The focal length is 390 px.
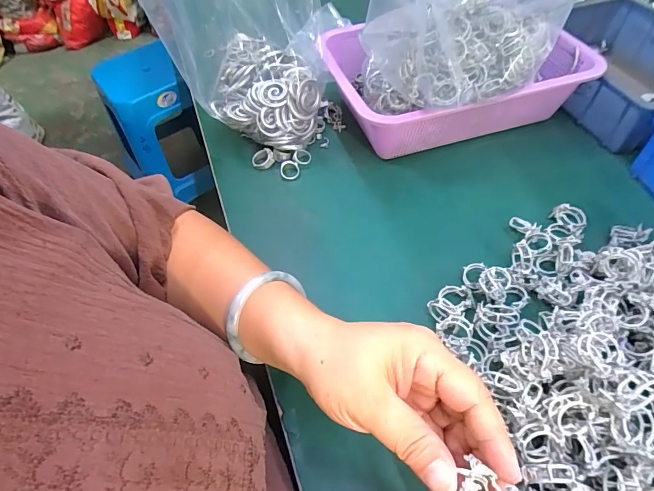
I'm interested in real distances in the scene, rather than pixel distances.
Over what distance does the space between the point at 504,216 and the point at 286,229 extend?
0.244 metres

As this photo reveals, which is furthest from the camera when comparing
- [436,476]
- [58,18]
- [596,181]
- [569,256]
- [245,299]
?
[58,18]

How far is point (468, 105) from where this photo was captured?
41.5 cm

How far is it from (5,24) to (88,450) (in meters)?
2.867

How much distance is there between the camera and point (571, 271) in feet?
1.171

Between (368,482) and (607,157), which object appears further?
(607,157)

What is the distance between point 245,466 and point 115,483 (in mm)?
71

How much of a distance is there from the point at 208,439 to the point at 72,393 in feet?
0.223

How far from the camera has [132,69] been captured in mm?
1155

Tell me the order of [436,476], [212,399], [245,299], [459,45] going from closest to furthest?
1. [436,476]
2. [212,399]
3. [245,299]
4. [459,45]

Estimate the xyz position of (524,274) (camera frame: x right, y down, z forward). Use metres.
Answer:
(0.184, 0.027, 0.366)

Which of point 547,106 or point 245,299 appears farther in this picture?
point 547,106

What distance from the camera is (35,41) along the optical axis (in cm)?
217.5

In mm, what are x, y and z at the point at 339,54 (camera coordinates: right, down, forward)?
(17, -270, 556)

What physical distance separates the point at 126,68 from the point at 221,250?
1143 millimetres

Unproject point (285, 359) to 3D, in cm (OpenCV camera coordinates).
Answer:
(-2.5, 6.9, 23.3)

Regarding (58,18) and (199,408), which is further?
(58,18)

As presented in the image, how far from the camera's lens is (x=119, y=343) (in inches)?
7.07

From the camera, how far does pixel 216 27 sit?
0.422 metres

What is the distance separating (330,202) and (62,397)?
1.117ft

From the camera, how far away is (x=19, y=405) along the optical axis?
0.456ft

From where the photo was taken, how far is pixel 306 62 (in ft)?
1.643

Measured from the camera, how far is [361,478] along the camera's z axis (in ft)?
0.925
